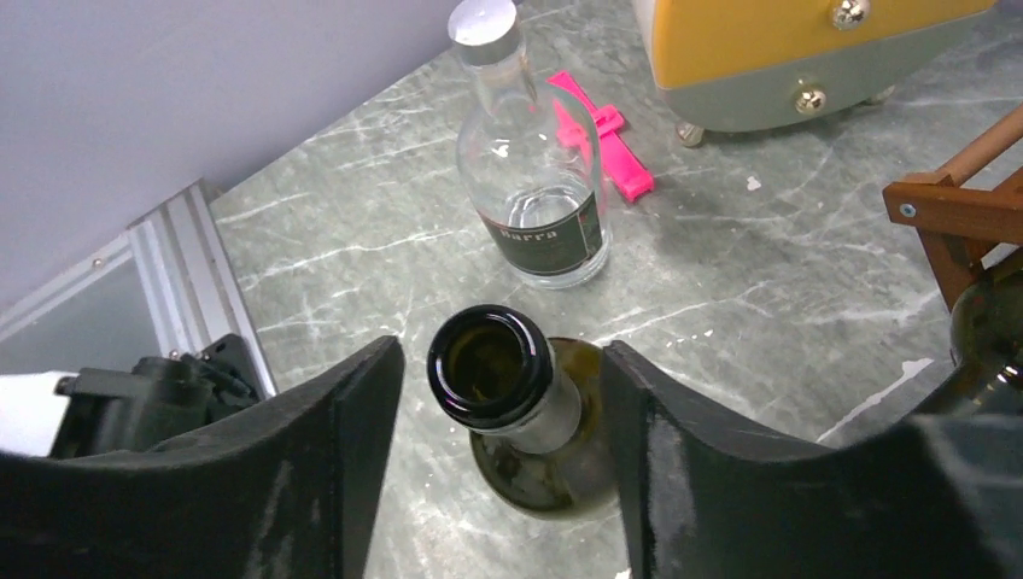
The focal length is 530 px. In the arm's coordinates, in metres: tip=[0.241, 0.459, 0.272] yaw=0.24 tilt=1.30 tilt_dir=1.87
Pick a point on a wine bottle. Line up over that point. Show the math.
Wine bottle: pixel (982, 389)
Going straight down, the gripper lands at: (500, 352)
Gap right in the image ≈ 0.176 m
Gap up in the image ≈ 0.005 m, ignoring height (the point only appears below the landing spot because of the viewpoint)
Image right, in the arm's axes = (cos(yaw), sin(yaw)) = (cos(0.24), sin(0.24)) = (0.971, 0.238)
Image up, in the arm's axes = (-sin(yaw), cos(yaw)) = (-0.238, 0.971)
Move = gap right × image right + gap up × image up = 0.176 × (0.971, 0.238) + 0.005 × (-0.238, 0.971) = (0.170, 0.047) m
New position = tip + move = (0.241, 0.459) + (0.170, 0.047) = (0.411, 0.506) m
Distance to move = √(0.170² + 0.047²) = 0.176 m
Lined up before moving (within 0.02 m)? 0.176 ≥ 0.02, so no
